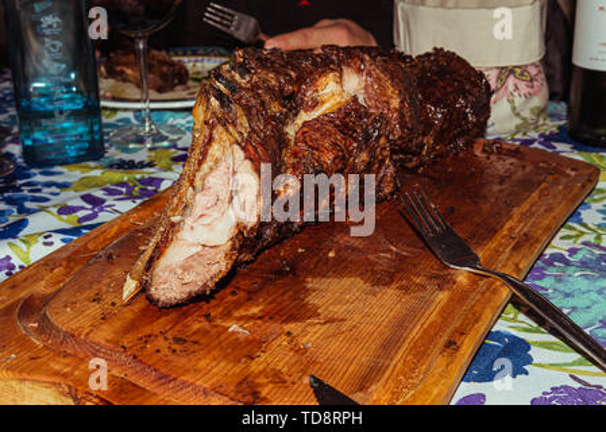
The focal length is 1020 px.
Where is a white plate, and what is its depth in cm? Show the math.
Position in the image: (168, 99)
Edges: (101, 107), (228, 58)
Size in the image = √((228 - 101)² + (107 - 58)²) = 136 px
True size ≈ 20.0 cm
Distance from the camera = focal length · true size / size in the image = 1020 · 20.0 / 136 = 150.0 cm
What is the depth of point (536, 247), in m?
1.075
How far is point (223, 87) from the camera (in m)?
0.996
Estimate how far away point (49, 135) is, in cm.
128.7
